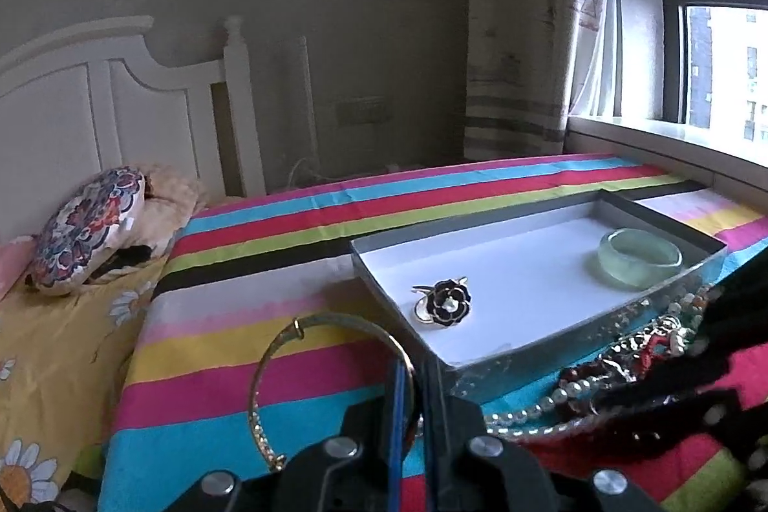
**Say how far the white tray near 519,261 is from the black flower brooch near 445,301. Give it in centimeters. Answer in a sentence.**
The black flower brooch near 445,301 lies at a distance from the white tray near 519,261 of about 11.0 centimeters.

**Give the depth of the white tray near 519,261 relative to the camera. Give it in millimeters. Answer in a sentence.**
In this image, the depth of the white tray near 519,261 is roughly 330 millimeters.

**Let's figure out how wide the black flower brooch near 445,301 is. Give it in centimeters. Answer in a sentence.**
The real-world width of the black flower brooch near 445,301 is close to 3.9 centimeters.

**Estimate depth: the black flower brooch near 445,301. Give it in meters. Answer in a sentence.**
Measured from the camera, the black flower brooch near 445,301 is 0.250 meters away.

